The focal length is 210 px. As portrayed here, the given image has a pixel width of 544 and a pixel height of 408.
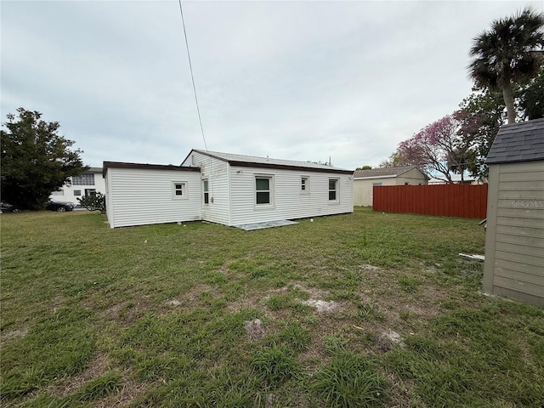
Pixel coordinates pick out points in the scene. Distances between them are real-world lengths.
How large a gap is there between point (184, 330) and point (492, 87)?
14.2 metres

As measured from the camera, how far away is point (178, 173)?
33.0ft

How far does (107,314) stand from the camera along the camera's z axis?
2602 mm

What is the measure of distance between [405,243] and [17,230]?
1392 centimetres

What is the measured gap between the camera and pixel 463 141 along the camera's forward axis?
15938mm

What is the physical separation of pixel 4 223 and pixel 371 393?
17.5 meters

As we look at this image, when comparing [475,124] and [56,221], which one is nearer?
[56,221]

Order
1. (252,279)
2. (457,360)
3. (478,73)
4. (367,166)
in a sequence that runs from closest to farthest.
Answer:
(457,360)
(252,279)
(478,73)
(367,166)

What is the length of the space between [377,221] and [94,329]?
10155 mm

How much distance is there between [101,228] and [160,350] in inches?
358

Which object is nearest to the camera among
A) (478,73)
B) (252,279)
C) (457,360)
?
(457,360)

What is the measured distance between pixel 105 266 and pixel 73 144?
947 inches

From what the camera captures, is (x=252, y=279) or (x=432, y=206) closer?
(x=252, y=279)

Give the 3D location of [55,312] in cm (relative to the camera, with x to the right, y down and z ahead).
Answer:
(-265, 133, 263)

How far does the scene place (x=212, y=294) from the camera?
3041 millimetres

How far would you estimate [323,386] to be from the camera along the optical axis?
1562 millimetres

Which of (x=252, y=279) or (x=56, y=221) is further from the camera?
(x=56, y=221)

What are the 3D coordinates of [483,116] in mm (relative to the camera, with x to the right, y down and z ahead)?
(13878, -5724, 14109)

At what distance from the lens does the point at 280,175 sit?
10.0 m

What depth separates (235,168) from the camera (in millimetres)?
8664

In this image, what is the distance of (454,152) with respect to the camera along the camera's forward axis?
1731cm

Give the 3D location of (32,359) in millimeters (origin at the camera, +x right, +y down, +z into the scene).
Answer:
(-2060, 1343, 1849)

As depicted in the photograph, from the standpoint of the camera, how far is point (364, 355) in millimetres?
1860
